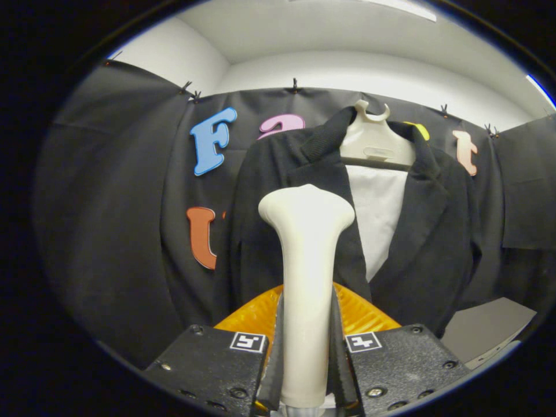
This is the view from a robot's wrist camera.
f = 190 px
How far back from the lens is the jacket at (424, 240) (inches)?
7 in

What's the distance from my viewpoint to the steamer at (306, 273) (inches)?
4 in

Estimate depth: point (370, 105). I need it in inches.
26 in

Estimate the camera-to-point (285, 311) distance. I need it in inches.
4 in

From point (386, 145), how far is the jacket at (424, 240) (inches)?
7 in

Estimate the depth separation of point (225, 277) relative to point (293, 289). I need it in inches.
5 in

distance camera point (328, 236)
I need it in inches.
5 in

